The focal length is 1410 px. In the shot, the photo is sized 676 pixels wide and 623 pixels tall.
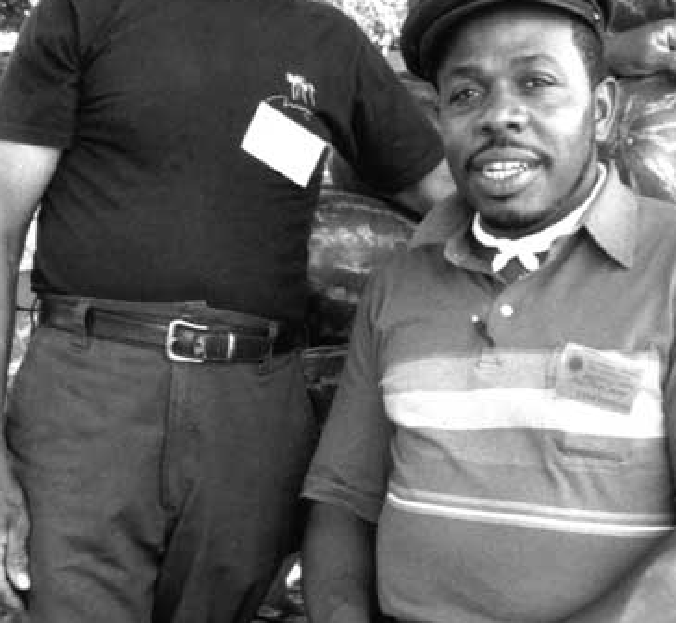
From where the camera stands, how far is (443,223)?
2616 millimetres

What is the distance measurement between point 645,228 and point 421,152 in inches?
31.7

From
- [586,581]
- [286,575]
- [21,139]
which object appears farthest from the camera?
[286,575]

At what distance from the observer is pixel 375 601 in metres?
2.59

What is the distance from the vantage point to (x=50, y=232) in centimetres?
283

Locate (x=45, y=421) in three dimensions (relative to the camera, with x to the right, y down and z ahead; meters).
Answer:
(-0.57, 0.21, 2.78)

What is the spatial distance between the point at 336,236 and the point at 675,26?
92cm

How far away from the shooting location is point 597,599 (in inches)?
88.4

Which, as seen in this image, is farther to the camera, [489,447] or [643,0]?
[643,0]

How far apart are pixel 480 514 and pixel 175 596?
0.84m

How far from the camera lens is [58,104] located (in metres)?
2.74

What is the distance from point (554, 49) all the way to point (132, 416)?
41.7 inches

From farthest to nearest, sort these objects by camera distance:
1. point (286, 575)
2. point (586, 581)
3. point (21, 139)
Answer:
point (286, 575) → point (21, 139) → point (586, 581)

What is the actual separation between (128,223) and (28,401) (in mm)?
407

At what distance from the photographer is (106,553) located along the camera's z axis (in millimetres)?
2778

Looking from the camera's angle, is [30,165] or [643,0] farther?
[643,0]

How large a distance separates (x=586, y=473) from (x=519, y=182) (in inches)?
20.4

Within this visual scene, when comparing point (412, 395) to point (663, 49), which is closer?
point (412, 395)

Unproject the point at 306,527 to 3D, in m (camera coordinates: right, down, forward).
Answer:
(-0.06, 0.41, 2.72)

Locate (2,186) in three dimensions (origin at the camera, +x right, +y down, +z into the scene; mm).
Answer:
(-655, -245, 2770)

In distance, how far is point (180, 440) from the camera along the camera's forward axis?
109 inches

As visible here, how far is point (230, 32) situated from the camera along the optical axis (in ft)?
9.18

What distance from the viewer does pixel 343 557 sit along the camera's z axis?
2594 mm
